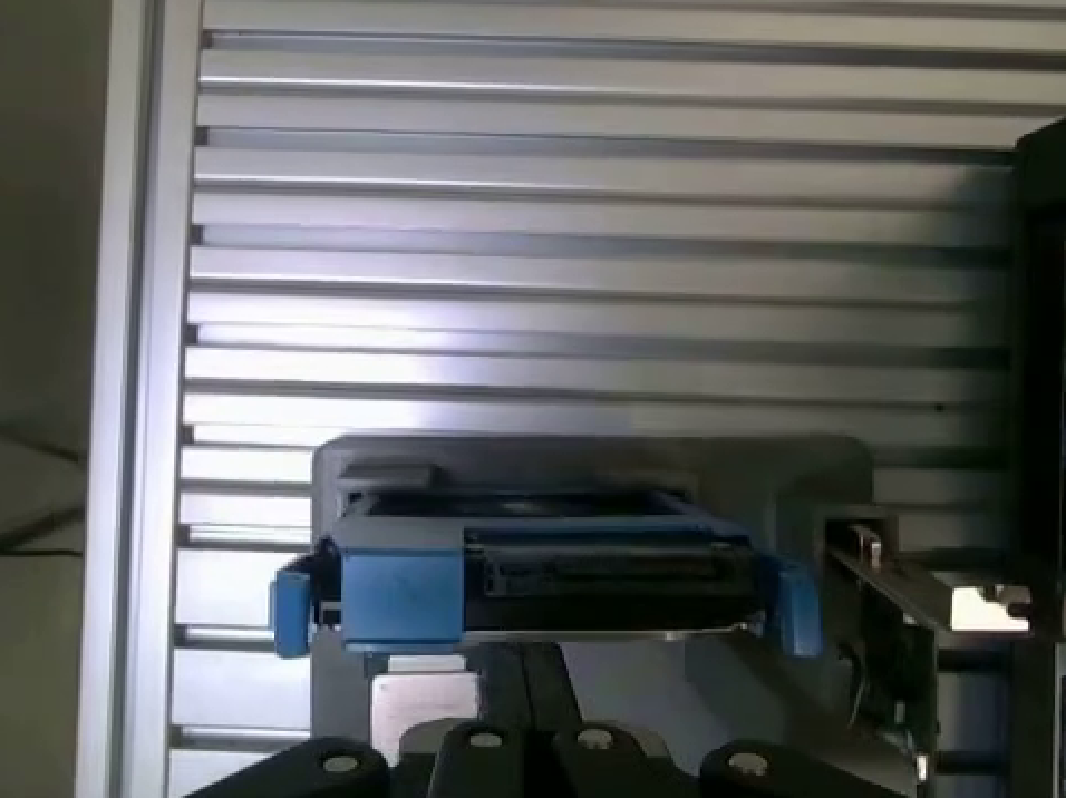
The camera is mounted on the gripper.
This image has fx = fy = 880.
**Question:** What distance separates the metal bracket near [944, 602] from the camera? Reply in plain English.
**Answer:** Approximately 0.224 m.

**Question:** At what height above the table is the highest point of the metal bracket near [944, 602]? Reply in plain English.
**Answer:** Its top is 0.124 m up.

